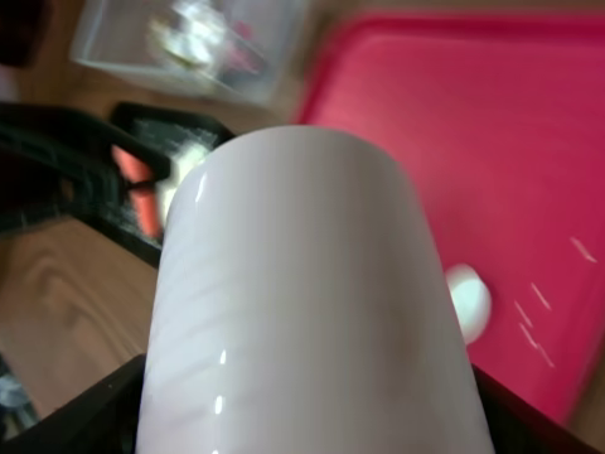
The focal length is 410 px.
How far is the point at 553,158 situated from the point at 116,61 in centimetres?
59.2

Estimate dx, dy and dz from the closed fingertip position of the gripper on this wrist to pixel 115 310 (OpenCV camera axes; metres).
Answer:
(-0.258, 0.081, 0.467)

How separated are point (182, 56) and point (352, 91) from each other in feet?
0.762

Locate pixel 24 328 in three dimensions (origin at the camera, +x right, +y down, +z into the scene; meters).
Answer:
(-0.489, 0.179, 0.710)

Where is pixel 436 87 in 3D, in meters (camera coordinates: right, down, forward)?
(0.115, -0.119, 0.349)

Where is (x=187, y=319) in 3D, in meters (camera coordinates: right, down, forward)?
(-0.020, 0.016, 0.071)

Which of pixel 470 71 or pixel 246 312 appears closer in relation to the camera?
pixel 246 312

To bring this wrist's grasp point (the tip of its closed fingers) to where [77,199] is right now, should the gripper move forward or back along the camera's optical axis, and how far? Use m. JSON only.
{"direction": "forward", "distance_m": 0.089}

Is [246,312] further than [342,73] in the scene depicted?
No

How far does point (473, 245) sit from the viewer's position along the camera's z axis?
0.306 meters

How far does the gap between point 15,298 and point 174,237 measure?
2.793 ft

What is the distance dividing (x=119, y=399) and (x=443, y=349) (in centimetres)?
5.8

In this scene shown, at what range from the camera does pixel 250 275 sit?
0.226ft

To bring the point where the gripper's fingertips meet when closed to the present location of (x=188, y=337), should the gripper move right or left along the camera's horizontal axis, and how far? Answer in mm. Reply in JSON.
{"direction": "left", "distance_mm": 18}

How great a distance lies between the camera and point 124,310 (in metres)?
0.550

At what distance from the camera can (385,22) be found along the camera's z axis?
384 mm

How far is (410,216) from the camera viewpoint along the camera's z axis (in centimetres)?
8.9

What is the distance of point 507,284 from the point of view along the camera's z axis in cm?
28.8

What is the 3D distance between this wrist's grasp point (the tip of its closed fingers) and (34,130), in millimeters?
214

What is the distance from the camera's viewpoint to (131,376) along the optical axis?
7.9 cm

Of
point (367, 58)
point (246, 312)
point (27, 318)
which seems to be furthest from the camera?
point (27, 318)

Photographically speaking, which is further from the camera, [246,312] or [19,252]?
[19,252]

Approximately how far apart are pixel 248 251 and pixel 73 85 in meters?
0.895

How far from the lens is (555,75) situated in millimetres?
297

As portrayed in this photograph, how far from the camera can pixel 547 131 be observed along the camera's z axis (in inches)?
11.53

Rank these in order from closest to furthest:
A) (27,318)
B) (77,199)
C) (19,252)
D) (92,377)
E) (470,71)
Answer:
(77,199)
(470,71)
(92,377)
(27,318)
(19,252)

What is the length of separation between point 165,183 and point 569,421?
0.292 meters
